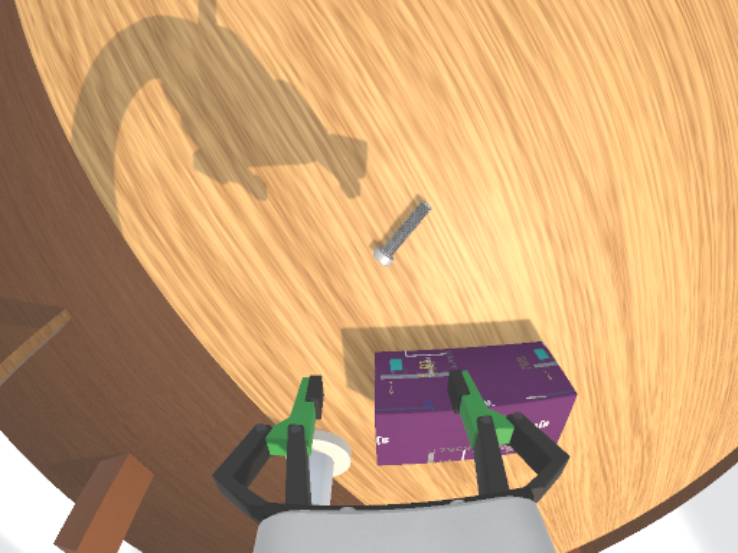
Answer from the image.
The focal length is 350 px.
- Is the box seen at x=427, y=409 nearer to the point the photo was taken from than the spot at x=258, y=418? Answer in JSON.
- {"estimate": true}
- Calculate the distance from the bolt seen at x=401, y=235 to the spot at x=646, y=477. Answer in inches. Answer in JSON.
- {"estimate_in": 31.8}
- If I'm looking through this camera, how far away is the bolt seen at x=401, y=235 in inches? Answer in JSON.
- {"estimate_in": 12.0}
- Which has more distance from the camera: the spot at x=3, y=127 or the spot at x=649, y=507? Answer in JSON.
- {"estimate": "spot at x=3, y=127"}
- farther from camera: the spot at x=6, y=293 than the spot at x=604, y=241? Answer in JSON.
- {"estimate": true}
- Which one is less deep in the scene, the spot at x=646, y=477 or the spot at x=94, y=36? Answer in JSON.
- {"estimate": "spot at x=94, y=36"}
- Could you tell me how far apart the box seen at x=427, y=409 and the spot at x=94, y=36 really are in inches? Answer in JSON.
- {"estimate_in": 19.9}
